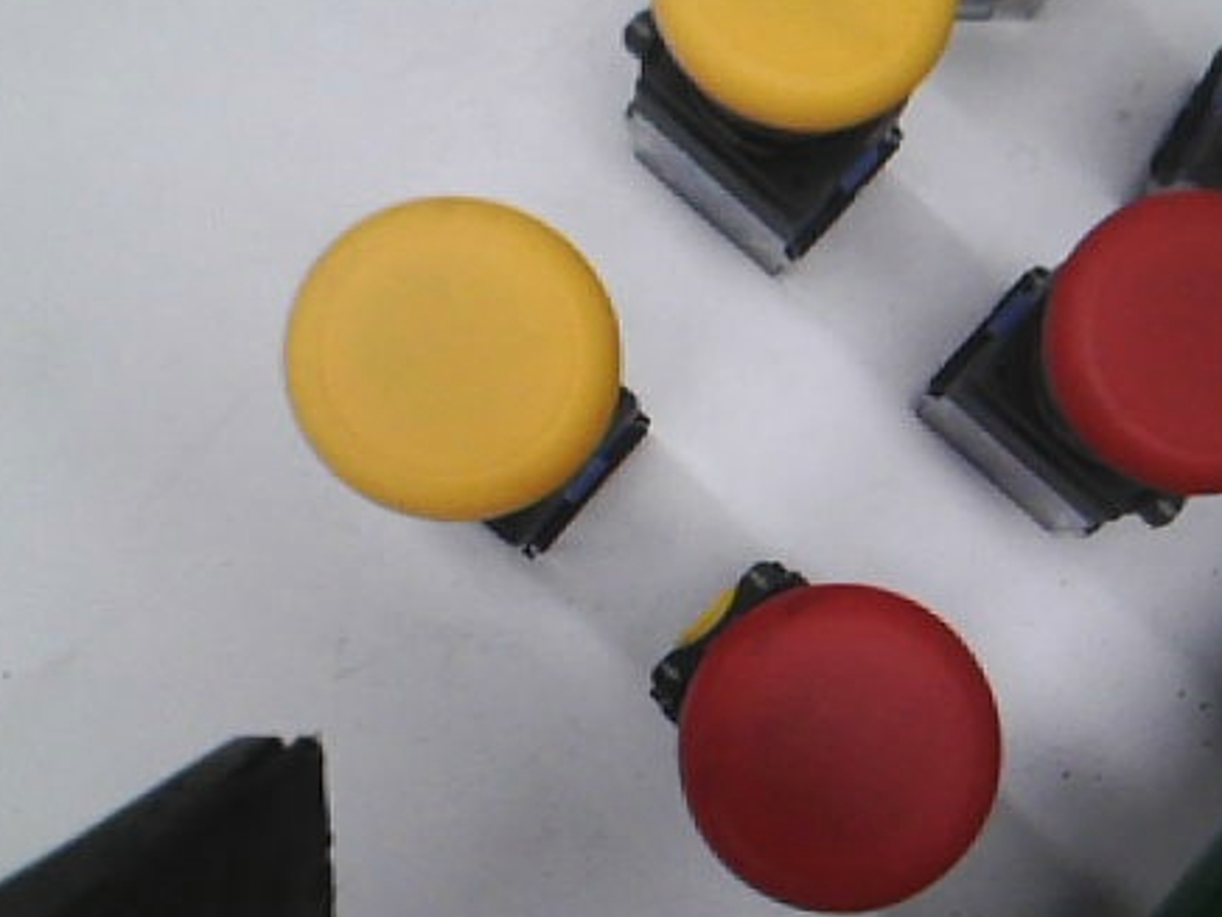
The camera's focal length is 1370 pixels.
With pixel rows counted downward from the top edge, which has the larger row number, the red button at (839, 719) or the yellow button at (805, 7)?

the red button

Suppose the image is rotated 180 degrees. Which of the red button at (839, 719) or the yellow button at (805, 7) would end up nearer the top edge?

the red button

If arms enter from the left and right edges of the photo and the nearer arm always does the grasp, should the right arm take the yellow button at (805, 7)?

yes

If this photo were cut into a left photo and a right photo, which one, left or right, would the yellow button at (805, 7) mostly be missing from?

left

